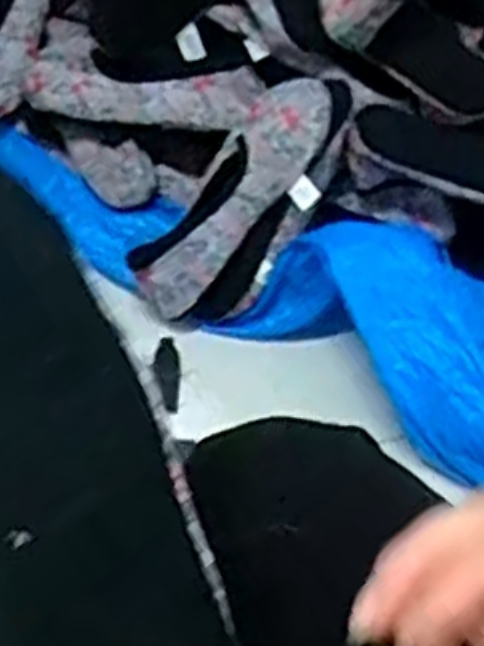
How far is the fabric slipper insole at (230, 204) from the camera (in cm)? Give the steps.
Endpoints: (346, 86), (157, 314)
Real size ≈ 27.4 cm
Size in pixels = √((346 − 157)² + (314 − 86)²) = 296 px
Focal length ≈ 1060 px
Distance from the camera = focal length × real size / size in pixels = 1060 × 27.4 / 296 = 98.1 cm
